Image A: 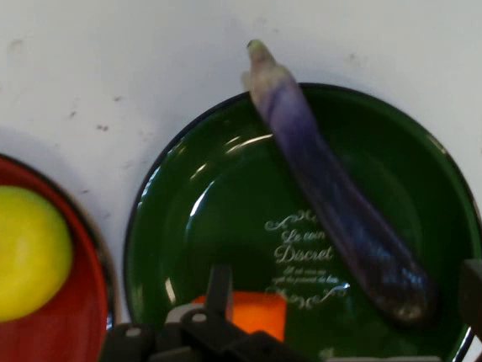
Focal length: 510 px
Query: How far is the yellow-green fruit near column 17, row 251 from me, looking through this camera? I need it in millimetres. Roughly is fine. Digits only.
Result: 307
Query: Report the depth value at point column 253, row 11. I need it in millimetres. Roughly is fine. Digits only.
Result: 386
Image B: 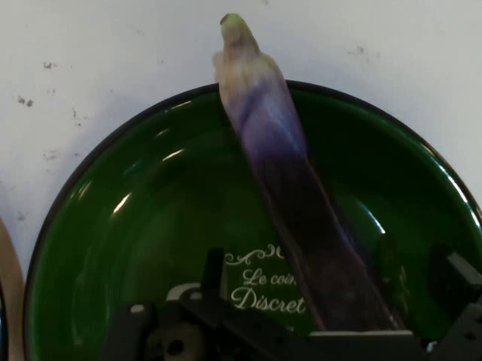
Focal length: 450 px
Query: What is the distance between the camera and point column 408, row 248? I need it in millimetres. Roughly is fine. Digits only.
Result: 236
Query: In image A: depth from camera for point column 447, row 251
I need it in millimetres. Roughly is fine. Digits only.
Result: 321
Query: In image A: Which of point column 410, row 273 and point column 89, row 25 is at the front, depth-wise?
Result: point column 410, row 273
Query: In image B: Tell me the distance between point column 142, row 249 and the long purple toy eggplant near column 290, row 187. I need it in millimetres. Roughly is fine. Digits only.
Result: 89
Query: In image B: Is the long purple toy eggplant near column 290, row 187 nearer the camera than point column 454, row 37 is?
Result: Yep
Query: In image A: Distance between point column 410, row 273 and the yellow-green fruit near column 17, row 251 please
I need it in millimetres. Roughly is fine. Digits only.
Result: 236
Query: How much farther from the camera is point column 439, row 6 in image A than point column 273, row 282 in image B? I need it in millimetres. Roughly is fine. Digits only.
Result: 131
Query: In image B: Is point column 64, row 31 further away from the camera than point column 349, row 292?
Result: Yep
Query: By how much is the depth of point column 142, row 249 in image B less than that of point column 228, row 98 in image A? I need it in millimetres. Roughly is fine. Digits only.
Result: 131
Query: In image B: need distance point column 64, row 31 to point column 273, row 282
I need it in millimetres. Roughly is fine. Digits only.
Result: 184
